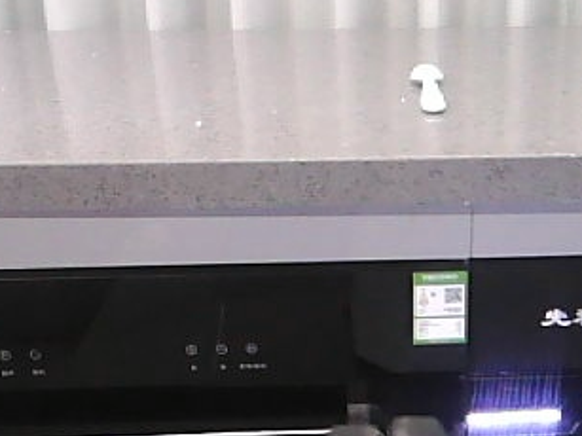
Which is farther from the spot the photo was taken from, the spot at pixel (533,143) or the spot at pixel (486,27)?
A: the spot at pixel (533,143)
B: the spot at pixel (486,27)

B

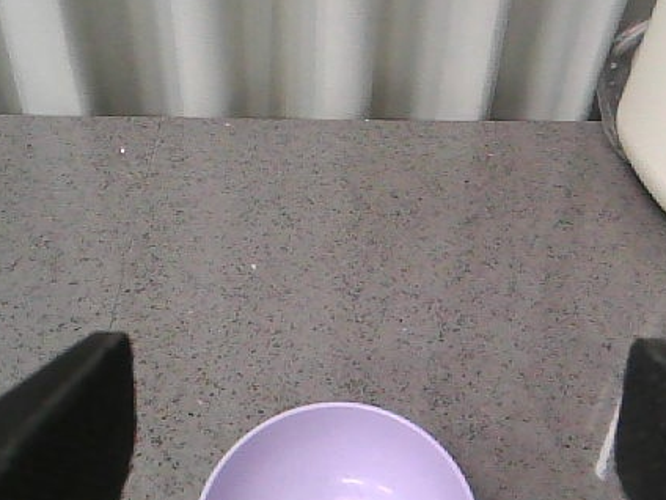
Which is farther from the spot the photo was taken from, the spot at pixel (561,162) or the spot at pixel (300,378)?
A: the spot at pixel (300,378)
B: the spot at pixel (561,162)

B

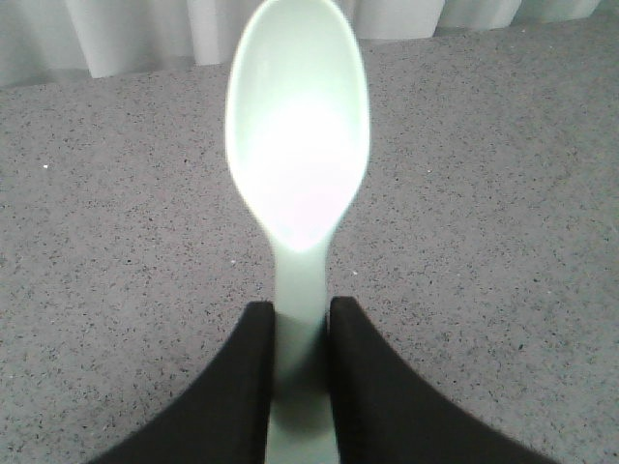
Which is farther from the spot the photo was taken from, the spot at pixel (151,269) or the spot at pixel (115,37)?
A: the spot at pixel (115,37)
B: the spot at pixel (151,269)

A

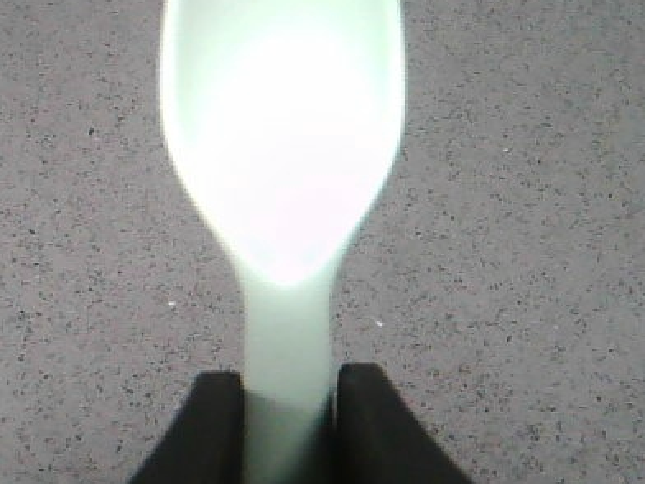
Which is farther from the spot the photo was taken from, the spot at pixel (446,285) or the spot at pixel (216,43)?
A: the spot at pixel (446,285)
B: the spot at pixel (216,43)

A

